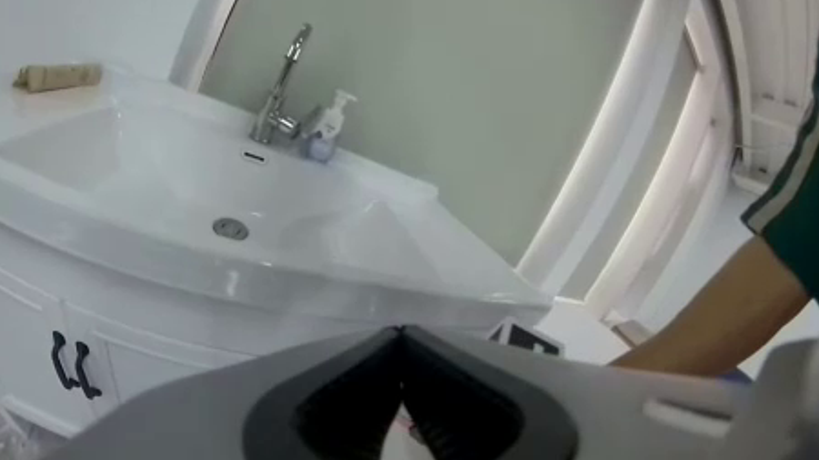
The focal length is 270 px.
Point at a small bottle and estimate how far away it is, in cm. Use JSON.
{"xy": [321, 137], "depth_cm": 58.7}
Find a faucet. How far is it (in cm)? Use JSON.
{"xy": [268, 120], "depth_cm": 54.5}
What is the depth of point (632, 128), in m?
1.038
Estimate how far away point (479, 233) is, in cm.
117.1
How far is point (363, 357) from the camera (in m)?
0.076
